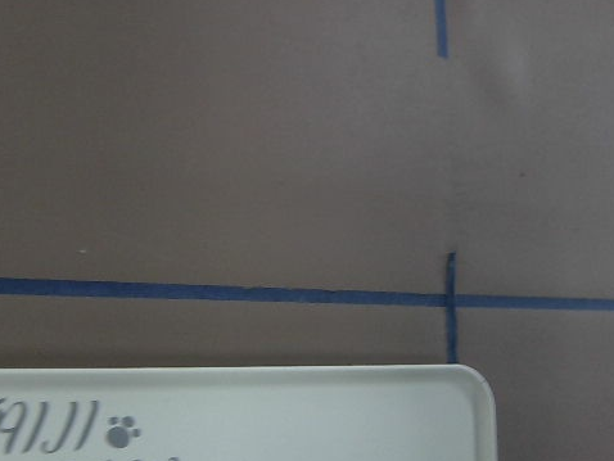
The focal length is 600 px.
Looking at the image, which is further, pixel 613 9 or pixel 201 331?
pixel 613 9

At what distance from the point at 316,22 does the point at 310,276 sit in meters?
0.202

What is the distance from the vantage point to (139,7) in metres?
0.421

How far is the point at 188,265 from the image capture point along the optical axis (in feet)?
1.309

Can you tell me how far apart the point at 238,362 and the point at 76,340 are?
103mm

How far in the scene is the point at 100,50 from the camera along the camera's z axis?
1.329 ft

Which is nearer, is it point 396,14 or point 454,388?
point 454,388

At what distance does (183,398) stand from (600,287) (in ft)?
1.224

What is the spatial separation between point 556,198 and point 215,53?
318 millimetres

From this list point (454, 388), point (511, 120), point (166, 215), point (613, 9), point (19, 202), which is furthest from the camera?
point (613, 9)

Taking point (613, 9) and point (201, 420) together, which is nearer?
point (201, 420)

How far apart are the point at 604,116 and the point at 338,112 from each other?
279mm

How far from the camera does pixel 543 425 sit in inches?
18.83

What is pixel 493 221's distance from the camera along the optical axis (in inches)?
19.63

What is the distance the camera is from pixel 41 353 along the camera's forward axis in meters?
0.356

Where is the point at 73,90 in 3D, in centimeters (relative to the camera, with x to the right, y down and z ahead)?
(-15.4, -9.2, 39.3)

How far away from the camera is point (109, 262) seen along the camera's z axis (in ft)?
1.250

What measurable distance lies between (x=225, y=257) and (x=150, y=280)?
52 mm

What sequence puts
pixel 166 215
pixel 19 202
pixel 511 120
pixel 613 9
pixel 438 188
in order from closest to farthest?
pixel 19 202
pixel 166 215
pixel 438 188
pixel 511 120
pixel 613 9

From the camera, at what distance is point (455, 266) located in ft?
1.563

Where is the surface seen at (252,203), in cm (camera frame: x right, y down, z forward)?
(-3.9, -1.9, 42.4)

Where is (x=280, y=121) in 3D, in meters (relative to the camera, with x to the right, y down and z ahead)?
(-0.020, -0.081, 0.445)

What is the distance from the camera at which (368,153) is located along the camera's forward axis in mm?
467
